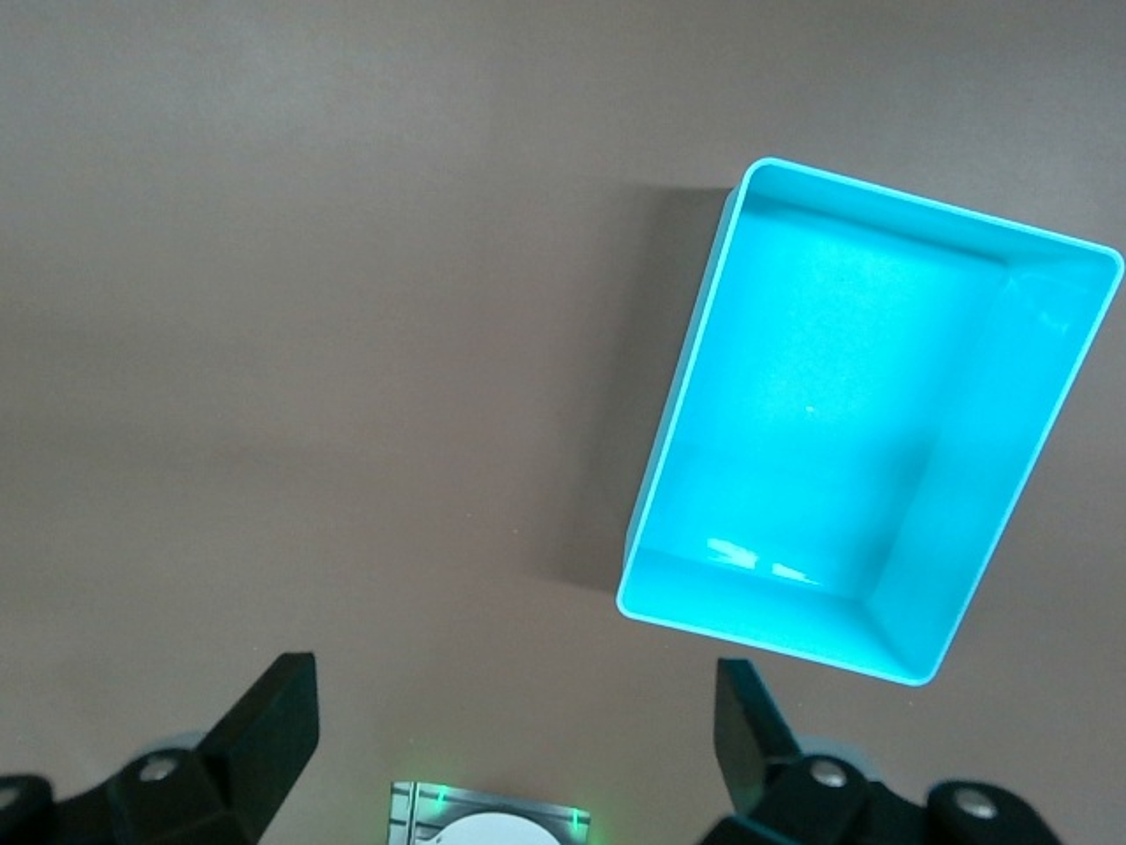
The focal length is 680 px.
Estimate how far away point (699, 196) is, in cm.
50.2
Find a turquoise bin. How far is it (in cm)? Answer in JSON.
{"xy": [885, 344], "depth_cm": 52.3}
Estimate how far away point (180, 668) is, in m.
0.636
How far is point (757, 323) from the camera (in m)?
0.524
